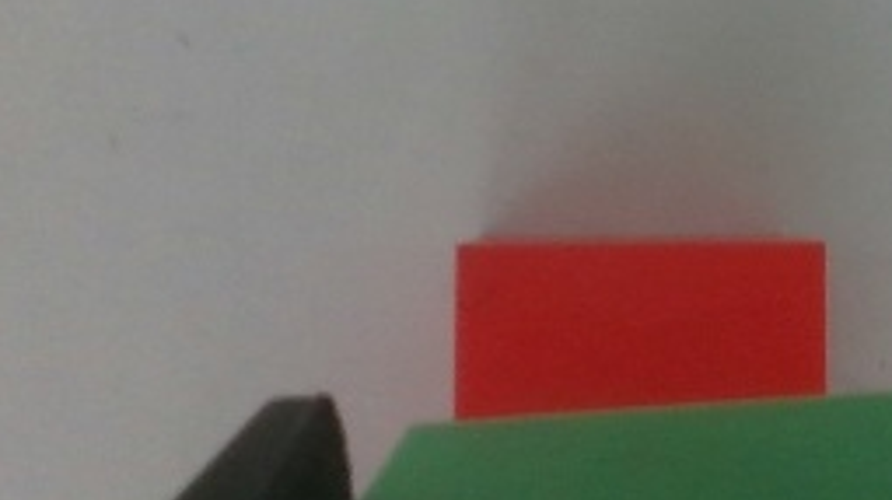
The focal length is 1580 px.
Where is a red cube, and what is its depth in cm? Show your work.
Position in the image: (599, 323)
Endpoints: (456, 330), (823, 330)
Apparent span = 823 - 456 = 367 px
Actual span: about 3.9 cm
Depth = focal length * actual span / apparent span = 1580 * 3.9 / 367 = 16.8 cm
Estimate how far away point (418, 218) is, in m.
0.257
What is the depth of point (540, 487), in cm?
12.9
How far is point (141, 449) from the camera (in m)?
0.251
